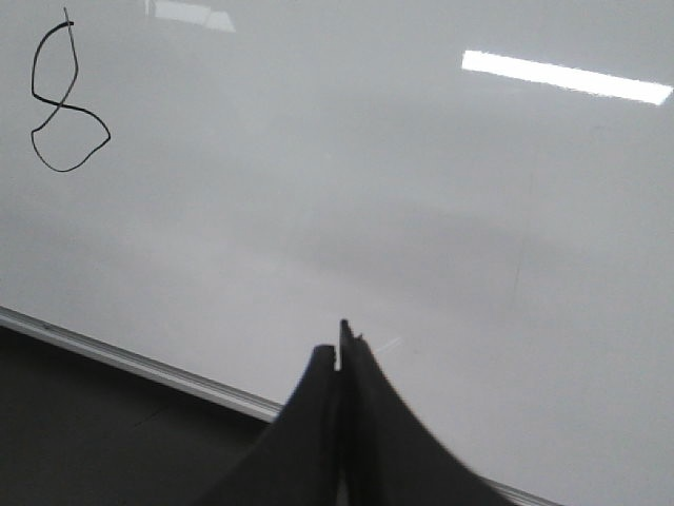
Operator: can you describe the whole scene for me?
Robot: a big glossy white board fills most of the view, with a loopy black figure-eight shape drawn near the upper left and bright light reflections along the top. a dark gripper pokes up from the bottom, and below the board's metallic edge it's dark grey.
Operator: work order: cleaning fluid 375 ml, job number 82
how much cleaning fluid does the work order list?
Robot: 375 ml
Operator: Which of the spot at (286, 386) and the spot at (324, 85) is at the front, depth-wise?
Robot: the spot at (324, 85)
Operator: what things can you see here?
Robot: a whiteboard with a black scribble, a dark gripper
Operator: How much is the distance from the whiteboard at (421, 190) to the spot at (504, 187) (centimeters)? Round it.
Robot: about 5 centimetres
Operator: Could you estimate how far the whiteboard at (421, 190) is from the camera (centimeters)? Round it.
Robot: about 33 centimetres
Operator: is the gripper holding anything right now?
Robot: no, it doesn't look like it
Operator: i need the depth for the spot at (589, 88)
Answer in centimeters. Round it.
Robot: about 29 centimetres
